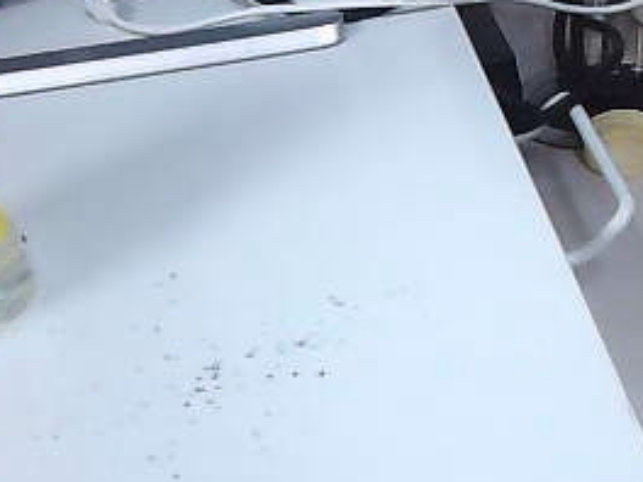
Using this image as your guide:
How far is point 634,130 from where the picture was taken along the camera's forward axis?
17.12 inches

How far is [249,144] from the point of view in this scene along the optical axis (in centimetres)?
38.2

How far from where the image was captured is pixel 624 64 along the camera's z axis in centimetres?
47.2

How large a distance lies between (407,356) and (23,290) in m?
0.118

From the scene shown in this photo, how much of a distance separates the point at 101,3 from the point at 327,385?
292 mm

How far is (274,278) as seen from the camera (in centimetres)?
31.3

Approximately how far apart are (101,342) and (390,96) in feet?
0.470

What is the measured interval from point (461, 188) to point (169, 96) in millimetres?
141

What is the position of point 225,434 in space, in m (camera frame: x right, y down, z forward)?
(-0.022, 0.045, 0.265)

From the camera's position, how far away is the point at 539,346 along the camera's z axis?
268mm

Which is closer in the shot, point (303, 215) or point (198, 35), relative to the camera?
point (303, 215)

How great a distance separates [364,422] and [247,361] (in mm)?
41

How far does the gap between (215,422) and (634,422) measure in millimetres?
98

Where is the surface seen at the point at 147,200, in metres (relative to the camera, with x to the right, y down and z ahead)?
(-0.055, -0.013, 0.363)

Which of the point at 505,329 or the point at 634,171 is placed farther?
the point at 634,171

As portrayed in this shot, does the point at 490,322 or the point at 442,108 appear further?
the point at 442,108

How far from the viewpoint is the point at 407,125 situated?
1.224ft

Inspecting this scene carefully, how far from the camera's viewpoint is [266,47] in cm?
43.6

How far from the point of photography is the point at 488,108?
373 millimetres

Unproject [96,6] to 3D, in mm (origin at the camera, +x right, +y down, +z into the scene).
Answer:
(-100, -105, 505)

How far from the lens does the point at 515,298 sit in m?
0.285
